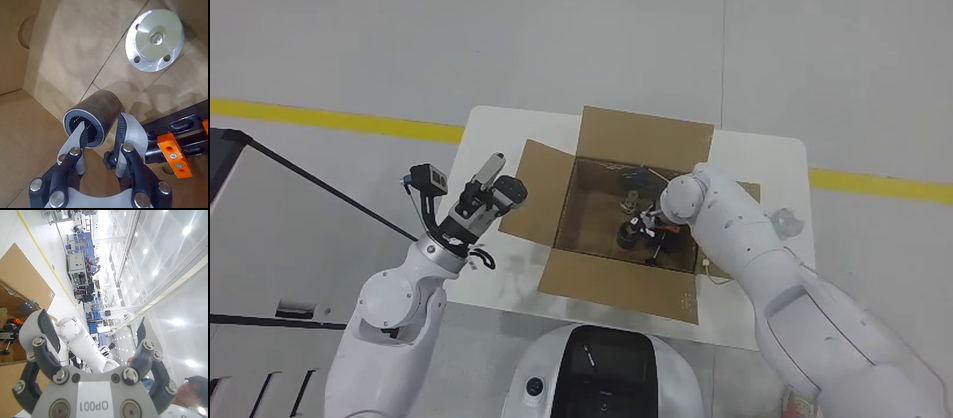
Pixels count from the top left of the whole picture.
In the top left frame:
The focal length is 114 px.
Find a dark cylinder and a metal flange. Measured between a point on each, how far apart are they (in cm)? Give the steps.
Dark cylinder: pixel (94, 116), depth ≈ 11.3 cm
Metal flange: pixel (154, 41), depth ≈ 10.7 cm
Gap across the image ≈ 9.7 cm
Depth gap = 11.3 - 10.7 = 0.6 cm
Total distance = √(gap across the image² + depth gap²) = √(9.7² + 0.6²) = 9.7 cm
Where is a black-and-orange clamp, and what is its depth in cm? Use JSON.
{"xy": [190, 141], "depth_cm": 13.6}
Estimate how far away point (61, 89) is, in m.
0.193
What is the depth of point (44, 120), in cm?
21.4
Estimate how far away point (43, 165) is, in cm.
16.8
